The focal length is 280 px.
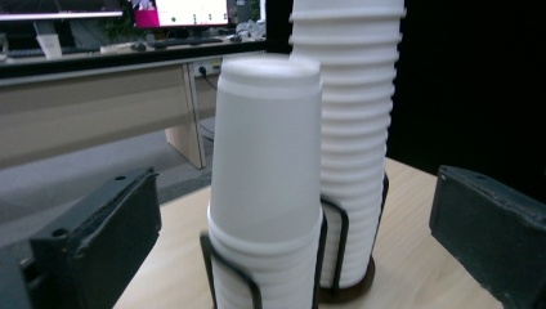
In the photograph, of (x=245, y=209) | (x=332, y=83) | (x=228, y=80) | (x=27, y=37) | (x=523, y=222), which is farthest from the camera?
(x=27, y=37)

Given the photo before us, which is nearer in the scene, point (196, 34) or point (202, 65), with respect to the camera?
point (202, 65)

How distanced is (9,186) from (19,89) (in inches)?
36.51

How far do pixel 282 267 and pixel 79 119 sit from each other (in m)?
1.450

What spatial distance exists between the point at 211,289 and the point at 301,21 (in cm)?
23.2

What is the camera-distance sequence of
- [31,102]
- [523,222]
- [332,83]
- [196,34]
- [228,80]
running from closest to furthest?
[523,222] < [228,80] < [332,83] < [31,102] < [196,34]

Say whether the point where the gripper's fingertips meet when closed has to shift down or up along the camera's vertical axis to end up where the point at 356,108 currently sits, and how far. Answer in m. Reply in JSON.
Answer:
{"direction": "up", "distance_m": 0.043}

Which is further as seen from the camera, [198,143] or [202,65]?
[198,143]

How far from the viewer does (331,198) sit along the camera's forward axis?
246 millimetres

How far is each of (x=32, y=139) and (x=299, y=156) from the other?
4.856ft

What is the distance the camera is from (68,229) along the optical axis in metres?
0.057

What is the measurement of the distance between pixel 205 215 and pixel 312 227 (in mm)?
263

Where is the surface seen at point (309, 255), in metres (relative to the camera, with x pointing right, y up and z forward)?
(0.026, -0.073, 0.202)

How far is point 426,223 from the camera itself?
40.7 cm

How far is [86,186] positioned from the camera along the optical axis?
5.509 ft

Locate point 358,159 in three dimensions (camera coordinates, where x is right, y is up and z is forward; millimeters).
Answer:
(71, -4, 231)

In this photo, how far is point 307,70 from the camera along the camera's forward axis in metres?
0.151

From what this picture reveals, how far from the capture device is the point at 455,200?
8.0 cm

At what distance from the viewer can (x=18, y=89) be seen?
110.5cm

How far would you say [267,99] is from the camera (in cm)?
14.6

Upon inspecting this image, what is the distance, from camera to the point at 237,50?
1.221 metres

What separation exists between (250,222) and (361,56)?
13.8 cm

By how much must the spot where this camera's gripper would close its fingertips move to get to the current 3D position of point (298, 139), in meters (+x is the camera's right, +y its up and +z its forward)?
(0.004, 0.016, 0.042)

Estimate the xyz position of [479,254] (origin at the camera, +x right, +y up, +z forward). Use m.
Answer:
(0.055, -0.026, 0.073)

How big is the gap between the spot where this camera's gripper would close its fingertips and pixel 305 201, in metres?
0.071

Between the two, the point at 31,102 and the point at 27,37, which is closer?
the point at 31,102

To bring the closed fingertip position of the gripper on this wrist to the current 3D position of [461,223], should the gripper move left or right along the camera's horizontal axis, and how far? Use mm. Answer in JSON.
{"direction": "right", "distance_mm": 44}
